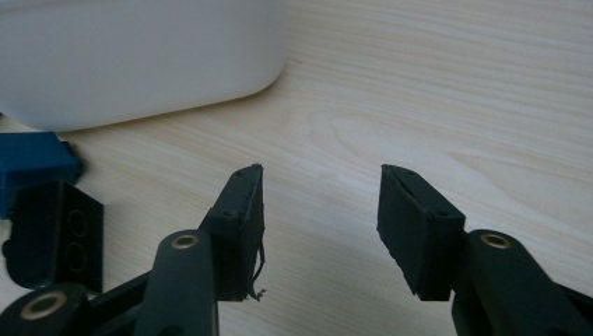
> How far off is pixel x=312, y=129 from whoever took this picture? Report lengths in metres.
That's 0.185 metres.
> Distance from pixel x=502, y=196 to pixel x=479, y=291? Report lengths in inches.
approx 4.9 inches
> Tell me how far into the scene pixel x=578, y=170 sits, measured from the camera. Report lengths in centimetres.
It's about 16.4 centimetres away.
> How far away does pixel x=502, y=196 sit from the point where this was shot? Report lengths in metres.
The depth is 0.160 metres.
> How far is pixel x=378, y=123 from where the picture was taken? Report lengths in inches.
It's 7.3 inches away.
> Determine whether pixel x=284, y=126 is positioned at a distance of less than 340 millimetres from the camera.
yes
